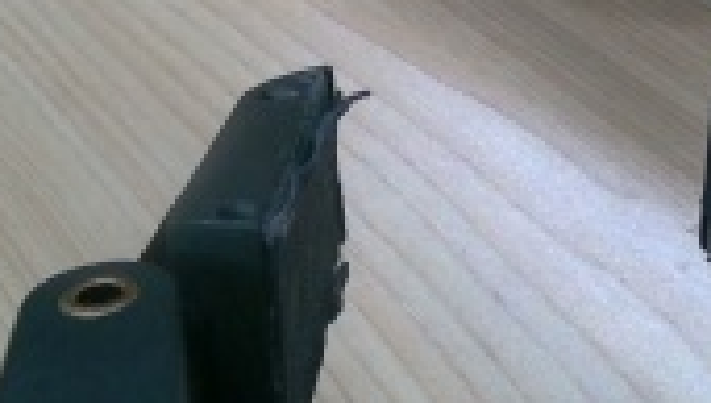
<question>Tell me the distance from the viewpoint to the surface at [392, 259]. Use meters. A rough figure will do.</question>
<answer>0.20</answer>
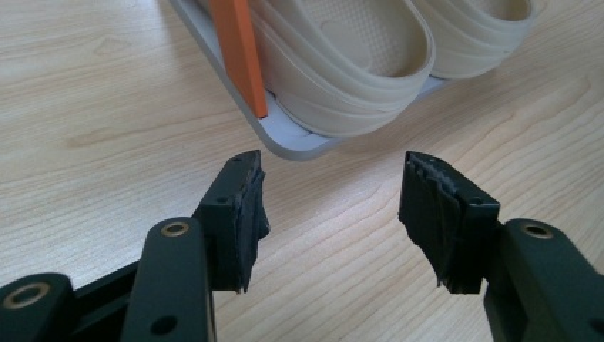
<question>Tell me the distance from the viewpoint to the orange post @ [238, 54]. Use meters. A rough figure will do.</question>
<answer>0.16</answer>
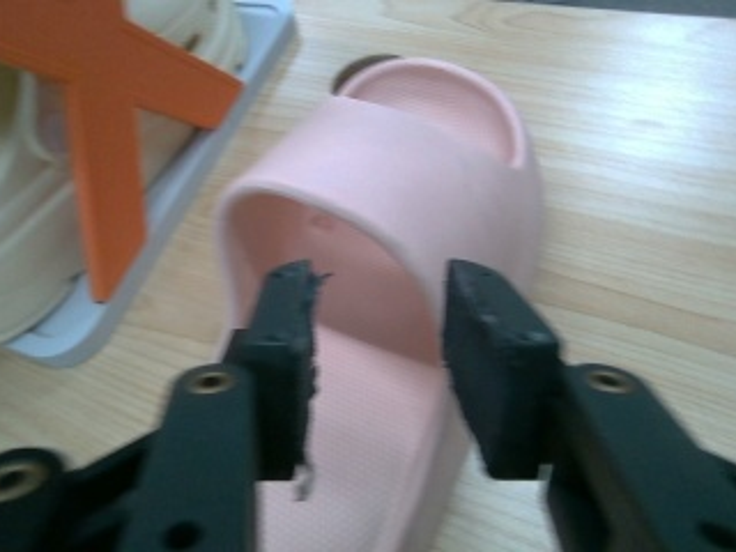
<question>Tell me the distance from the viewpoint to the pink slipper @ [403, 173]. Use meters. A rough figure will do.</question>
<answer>0.15</answer>
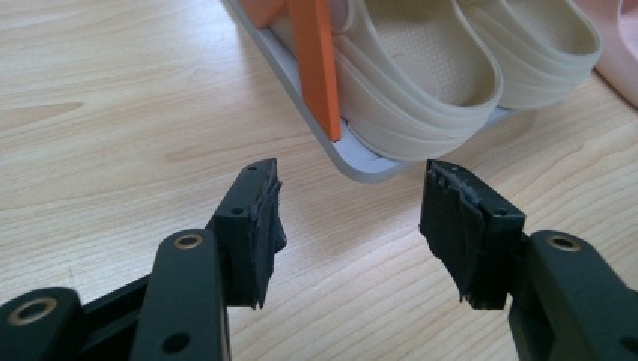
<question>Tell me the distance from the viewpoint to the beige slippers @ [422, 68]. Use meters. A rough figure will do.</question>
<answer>0.21</answer>
